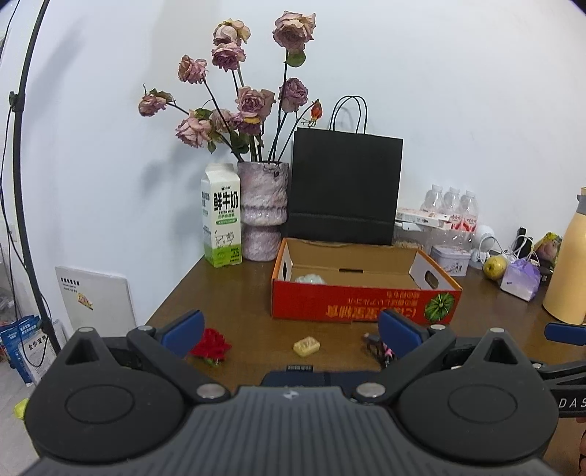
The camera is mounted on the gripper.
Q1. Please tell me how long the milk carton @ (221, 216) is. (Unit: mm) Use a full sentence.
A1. Physically, the milk carton @ (221, 216) is about 233 mm in length.

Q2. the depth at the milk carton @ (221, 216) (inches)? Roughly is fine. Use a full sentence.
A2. The estimated depth of the milk carton @ (221, 216) from the camera is 23 in.

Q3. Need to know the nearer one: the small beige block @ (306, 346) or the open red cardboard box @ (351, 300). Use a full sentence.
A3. For the small beige block @ (306, 346) versus the open red cardboard box @ (351, 300), closer to the camera is the small beige block.

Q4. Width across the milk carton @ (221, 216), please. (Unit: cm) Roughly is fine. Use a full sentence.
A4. The milk carton @ (221, 216) has a width of 9 cm.

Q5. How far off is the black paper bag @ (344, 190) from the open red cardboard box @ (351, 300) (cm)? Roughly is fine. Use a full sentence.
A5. The distance from the open red cardboard box @ (351, 300) to the black paper bag @ (344, 190) is 29 cm.

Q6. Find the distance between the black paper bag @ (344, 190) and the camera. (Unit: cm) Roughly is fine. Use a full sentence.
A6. From the viewpoint of this photo, the black paper bag @ (344, 190) is 61 cm away.

